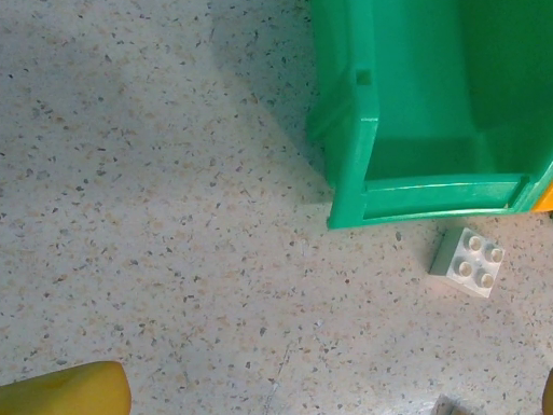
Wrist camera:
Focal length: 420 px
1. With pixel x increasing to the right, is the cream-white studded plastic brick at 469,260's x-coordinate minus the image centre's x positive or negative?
positive
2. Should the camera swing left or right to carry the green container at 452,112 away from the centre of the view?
left
